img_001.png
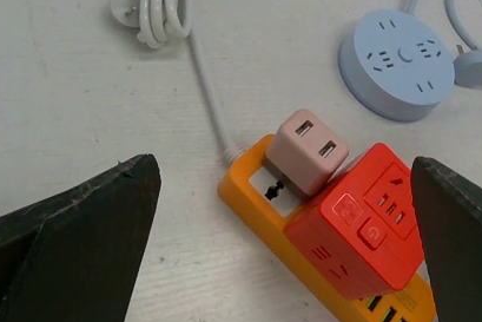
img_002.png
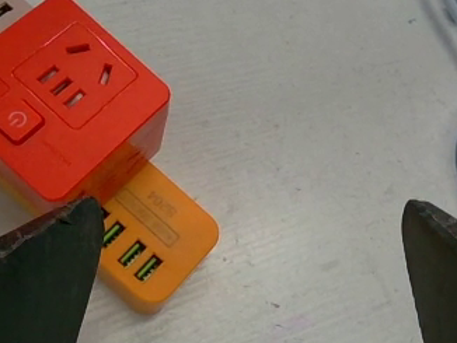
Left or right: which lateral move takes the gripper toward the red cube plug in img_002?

Left.

